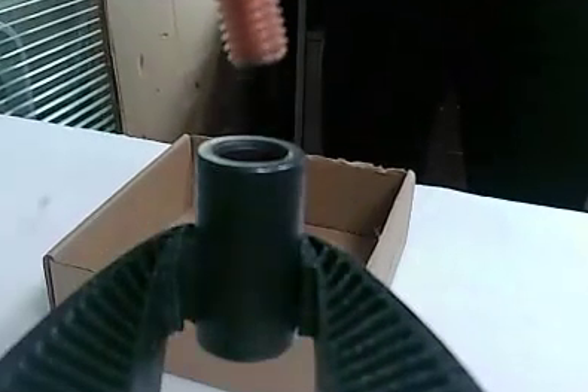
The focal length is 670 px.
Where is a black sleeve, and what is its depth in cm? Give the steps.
Pixel: (249, 224)
Endpoints: (244, 361), (253, 136)
Apparent span = √((253 − 244)² + (361 − 136)²) = 225 px
Actual span ≈ 4.6 cm
Distance = focal length × actual span ÷ apparent span = 670 × 4.6 ÷ 225 = 13.7 cm
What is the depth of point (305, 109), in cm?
127.6
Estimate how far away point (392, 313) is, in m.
0.11
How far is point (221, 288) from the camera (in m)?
0.13
